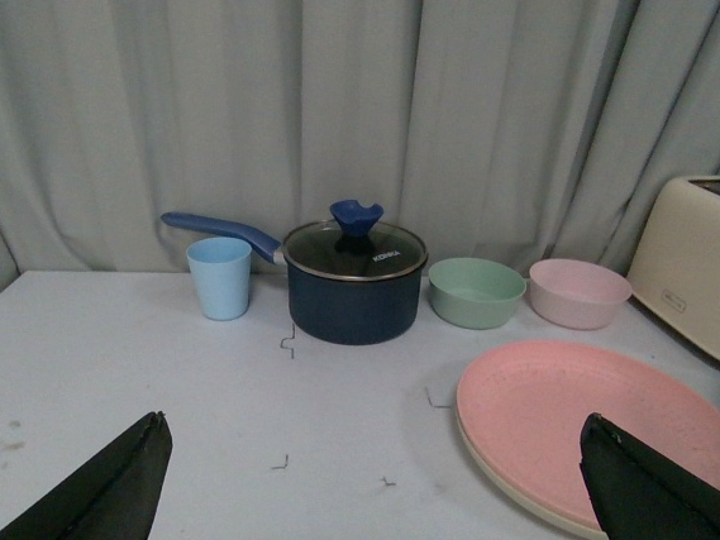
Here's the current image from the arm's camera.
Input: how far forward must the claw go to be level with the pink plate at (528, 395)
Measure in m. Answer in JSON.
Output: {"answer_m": 0.304}
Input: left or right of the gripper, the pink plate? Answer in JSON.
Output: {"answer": "right"}
